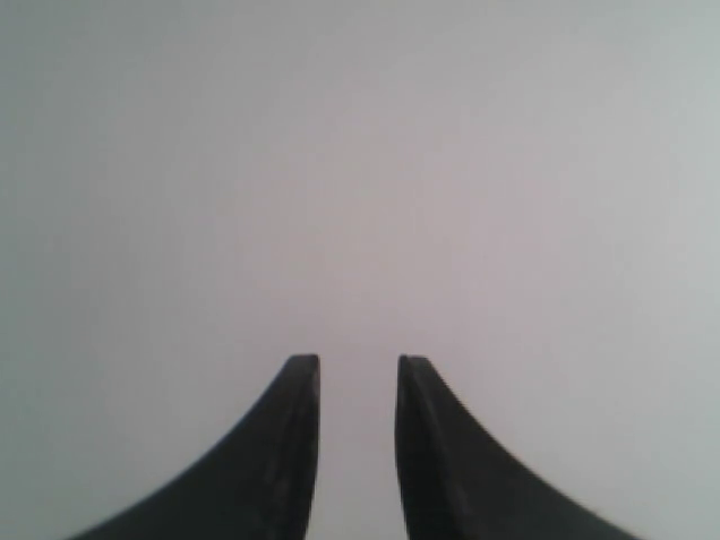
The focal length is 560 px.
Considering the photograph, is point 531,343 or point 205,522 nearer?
point 205,522

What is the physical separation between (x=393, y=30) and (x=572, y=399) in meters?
0.274

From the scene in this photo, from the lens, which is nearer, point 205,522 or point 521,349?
point 205,522

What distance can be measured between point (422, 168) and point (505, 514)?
0.323m

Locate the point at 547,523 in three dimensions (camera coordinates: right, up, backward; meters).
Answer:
(0.021, -0.028, -0.064)

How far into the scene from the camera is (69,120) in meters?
0.382

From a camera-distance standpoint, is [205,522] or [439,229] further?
[439,229]

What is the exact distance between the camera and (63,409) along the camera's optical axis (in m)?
0.383

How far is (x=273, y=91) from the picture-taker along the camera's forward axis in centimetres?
37.8

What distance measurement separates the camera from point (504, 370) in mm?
371

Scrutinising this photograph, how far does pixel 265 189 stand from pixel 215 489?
0.319 meters

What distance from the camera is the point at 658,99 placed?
0.373 metres

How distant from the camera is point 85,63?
381mm

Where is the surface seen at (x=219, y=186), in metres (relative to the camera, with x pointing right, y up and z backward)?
(-0.096, 0.057, -0.379)

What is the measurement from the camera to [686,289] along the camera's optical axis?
0.370 m

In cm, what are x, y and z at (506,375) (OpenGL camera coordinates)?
(9.6, -6.9, -37.1)

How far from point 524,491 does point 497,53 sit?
358mm

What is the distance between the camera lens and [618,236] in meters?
0.371

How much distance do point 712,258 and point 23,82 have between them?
0.480 metres

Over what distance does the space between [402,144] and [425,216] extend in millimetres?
52

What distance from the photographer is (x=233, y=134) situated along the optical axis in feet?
1.242
